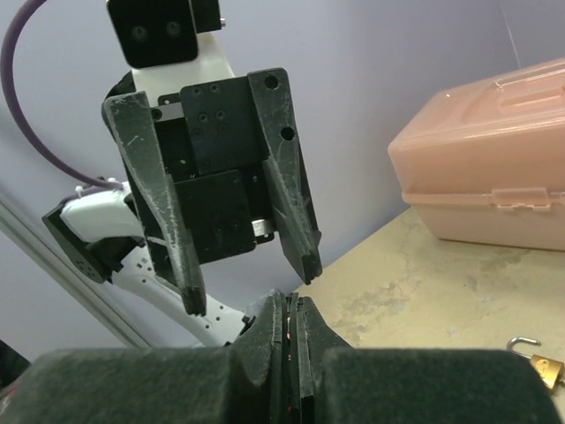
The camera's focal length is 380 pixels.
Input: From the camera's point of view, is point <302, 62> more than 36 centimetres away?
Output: yes
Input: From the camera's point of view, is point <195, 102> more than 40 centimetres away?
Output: no
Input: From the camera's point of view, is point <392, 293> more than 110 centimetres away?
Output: no
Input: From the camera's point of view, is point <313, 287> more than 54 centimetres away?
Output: yes
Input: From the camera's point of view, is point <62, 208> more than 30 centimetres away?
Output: yes
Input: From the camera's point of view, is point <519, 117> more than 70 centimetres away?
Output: no
